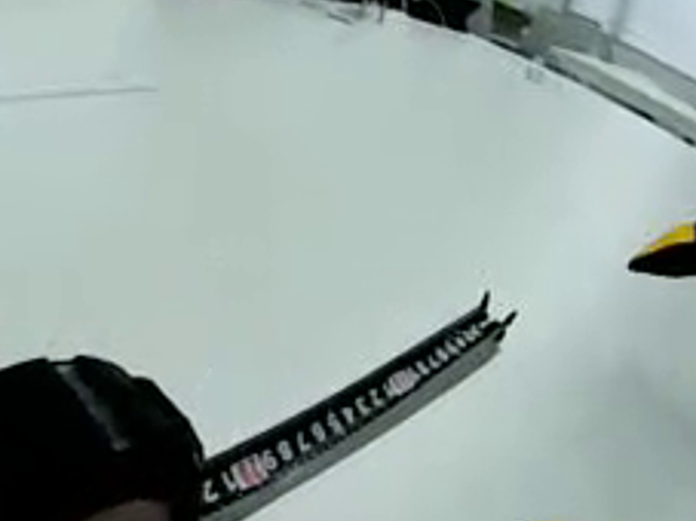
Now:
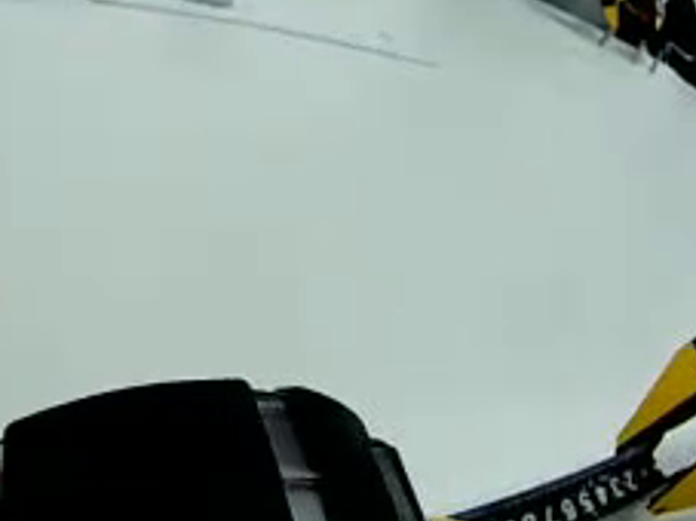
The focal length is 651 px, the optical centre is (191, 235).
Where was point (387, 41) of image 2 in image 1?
[118, 78]
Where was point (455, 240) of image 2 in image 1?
[209, 236]
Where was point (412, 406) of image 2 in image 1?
[204, 373]
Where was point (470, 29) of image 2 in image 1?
[194, 41]
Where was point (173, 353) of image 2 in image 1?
hidden
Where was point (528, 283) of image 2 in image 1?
[282, 251]
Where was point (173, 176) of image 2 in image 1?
out of view
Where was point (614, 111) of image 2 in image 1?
[345, 76]
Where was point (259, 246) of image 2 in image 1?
[47, 289]
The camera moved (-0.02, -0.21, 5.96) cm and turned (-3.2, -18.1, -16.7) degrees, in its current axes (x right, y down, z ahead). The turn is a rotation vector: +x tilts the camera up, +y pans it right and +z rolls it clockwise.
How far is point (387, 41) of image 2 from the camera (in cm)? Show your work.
Same point in image 1: (118, 78)
Lens distortion: too large to triangulate
Estimated depth ≈ 53.3 cm
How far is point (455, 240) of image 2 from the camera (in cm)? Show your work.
Same point in image 1: (209, 236)
Lens distortion: too large to triangulate
Estimated depth ≈ 30.8 cm
